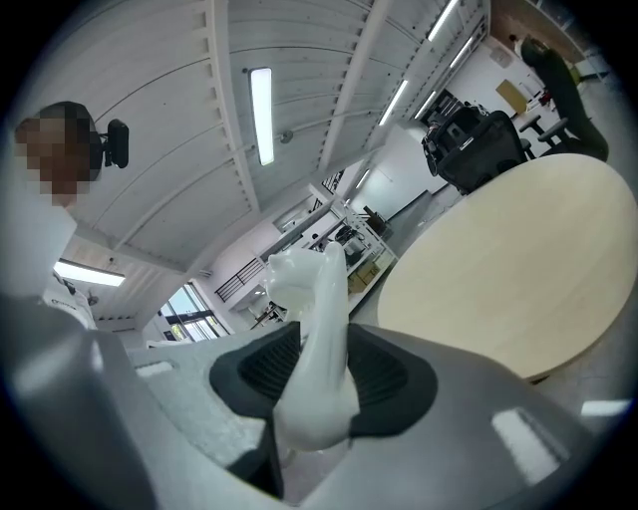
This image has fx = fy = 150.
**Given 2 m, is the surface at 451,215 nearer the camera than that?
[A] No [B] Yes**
[B] Yes

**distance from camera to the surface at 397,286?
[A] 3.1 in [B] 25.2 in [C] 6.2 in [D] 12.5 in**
[B] 25.2 in

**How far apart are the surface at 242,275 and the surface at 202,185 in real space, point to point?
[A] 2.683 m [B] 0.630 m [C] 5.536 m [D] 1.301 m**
[C] 5.536 m

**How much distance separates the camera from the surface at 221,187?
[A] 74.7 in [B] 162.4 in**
[A] 74.7 in

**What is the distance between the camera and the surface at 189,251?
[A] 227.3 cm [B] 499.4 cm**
[A] 227.3 cm

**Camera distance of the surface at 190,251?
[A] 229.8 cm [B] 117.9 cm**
[A] 229.8 cm

